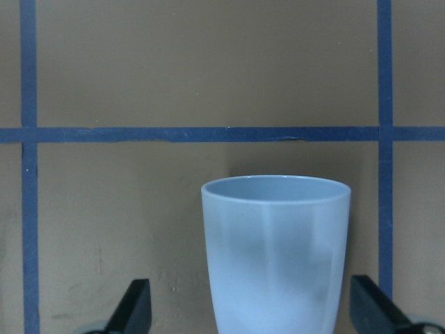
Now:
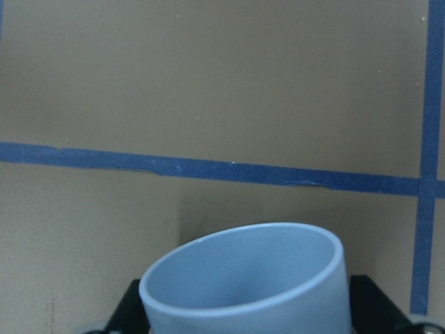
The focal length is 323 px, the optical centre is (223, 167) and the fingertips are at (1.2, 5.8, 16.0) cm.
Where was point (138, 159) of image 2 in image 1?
[153, 131]
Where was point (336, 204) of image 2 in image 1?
[312, 152]
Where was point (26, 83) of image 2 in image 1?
[60, 80]
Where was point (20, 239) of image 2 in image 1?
[70, 201]
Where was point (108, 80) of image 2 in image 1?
[124, 71]
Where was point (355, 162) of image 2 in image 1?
[325, 118]
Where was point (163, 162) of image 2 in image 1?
[173, 132]
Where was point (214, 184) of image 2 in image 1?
[215, 145]
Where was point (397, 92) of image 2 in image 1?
[355, 58]
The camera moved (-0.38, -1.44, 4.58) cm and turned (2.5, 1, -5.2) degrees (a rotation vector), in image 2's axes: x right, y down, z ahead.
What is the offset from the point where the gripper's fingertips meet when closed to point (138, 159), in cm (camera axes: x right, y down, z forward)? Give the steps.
Same point in image 1: (153, 131)
Lens distortion: small
Without the rotation = (153, 131) rotated by (-2.5, -1, 5.2) degrees = (150, 139)
Parallax in y = 139 - 159 = -20 px
Pixels from centre = 139 - 167 = -28 px
Depth = (focal length * move down - pixels from centre * move ahead) / parallax = (323 * (-1.44) - (-28) * 4.58) / (-20) = (-465.12 - (-128.24)) / (-20) = -336.88 / (-20) = 16.8 cm
Right of the camera = (x - centre x) * depth / focal length = (138 - 223) * 16.8 / 323 = -4.4 cm
Down from the camera = (y - centre y) * depth / focal length = (159 - 167) * 16.8 / 323 = -0.4 cm
Offset = (right, down, depth) - fingertips = (-4.4, -0.4, 16.8) - (1.2, 5.8, 16.0) = (-5.6, -6.2, 0.8) cm
Would the fingertips close on that exact spot? no
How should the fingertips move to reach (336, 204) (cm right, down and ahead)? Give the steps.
Same point in image 1: (312, 152)
Lens distortion: small
Without the rotation = (312, 152) rotated by (-2.5, -1, 5.2) degrees = (306, 174)
Parallax in x = 306 - 336 = -30 px
Pixels from centre = 306 - 223 = 83 px
Depth = (focal length * move right - pixels from centre * move ahead) / parallax = (323 * (-0.38) - 83 * 4.58) / (-30) = (-122.74 - 380.14) / (-30) = -502.88 / (-30) = 16.8 cm
Right of the camera = (x - centre x) * depth / focal length = (336 - 223) * 16.8 / 323 = 5.9 cm
Down from the camera = (y - centre y) * depth / focal length = (204 - 167) * 16.8 / 323 = 1.9 cm
Offset = (right, down, depth) - fingertips = (5.9, 1.9, 16.8) - (1.2, 5.8, 16.0) = (4.7, -3.9, 0.8) cm
Would the fingertips close on that exact spot? no
